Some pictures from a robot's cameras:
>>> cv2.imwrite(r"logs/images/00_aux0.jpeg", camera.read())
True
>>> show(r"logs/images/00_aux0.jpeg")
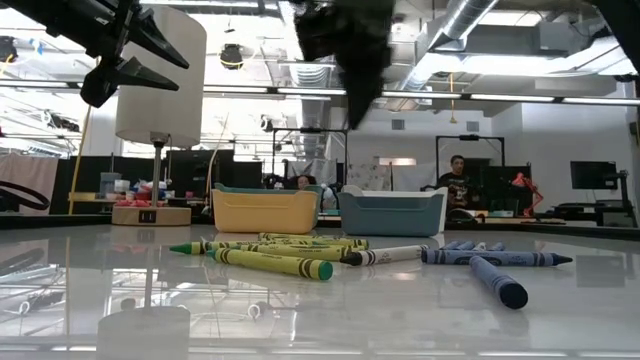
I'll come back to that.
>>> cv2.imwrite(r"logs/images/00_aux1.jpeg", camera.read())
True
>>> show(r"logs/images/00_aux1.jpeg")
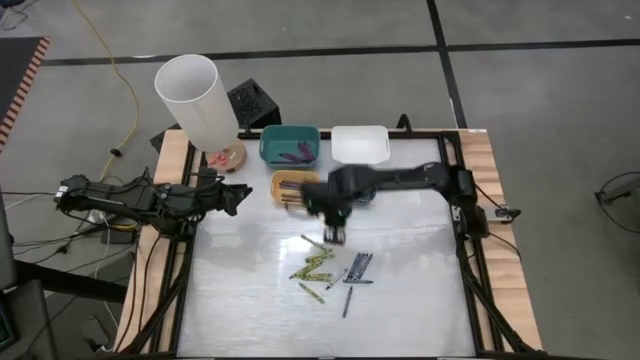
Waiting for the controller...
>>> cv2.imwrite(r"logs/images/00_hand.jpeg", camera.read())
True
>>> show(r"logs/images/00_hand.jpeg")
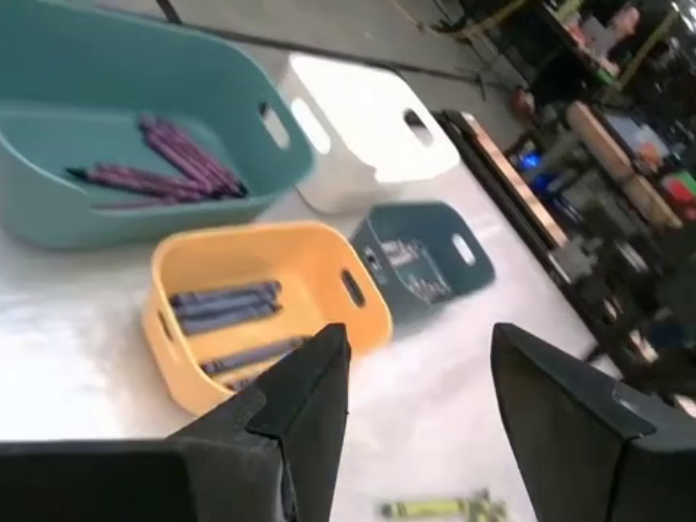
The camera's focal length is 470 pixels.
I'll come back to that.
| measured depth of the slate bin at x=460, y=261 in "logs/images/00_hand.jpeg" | 20.1 inches. |
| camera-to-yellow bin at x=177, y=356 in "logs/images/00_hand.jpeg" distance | 10.2 inches. |
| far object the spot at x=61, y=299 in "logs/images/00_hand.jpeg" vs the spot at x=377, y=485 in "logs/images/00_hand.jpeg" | The spot at x=377, y=485 in "logs/images/00_hand.jpeg". |
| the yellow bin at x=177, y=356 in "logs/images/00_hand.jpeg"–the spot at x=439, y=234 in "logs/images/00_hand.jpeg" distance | 13.2 inches. |
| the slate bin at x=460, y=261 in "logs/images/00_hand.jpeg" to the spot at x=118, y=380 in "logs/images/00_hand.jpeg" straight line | 14.0 inches. |
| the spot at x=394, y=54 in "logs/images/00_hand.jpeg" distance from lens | 133.3 inches. |
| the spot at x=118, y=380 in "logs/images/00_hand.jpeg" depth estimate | 10.7 inches. |
